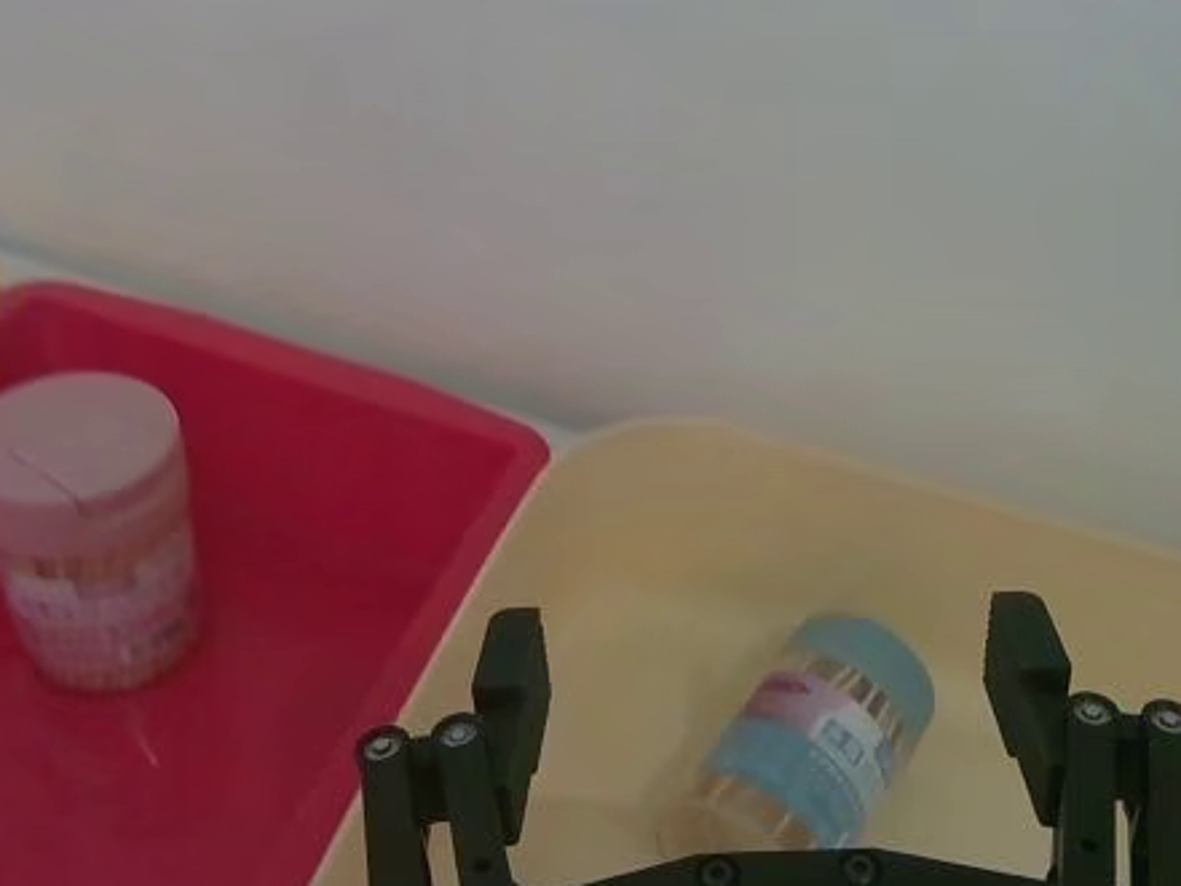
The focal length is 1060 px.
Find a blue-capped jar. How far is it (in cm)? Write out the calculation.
Position in the image: (807, 729)
Edge pixels: (735, 712), (878, 801)
Apparent size = √((878 - 735)² + (801 - 712)²) = 168 px
True size ≈ 4.7 cm
Depth = focal length × true size / apparent size = 1060 × 4.7 / 168 = 29.7 cm
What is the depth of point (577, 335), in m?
0.425
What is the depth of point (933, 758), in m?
0.347
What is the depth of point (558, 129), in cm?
37.3
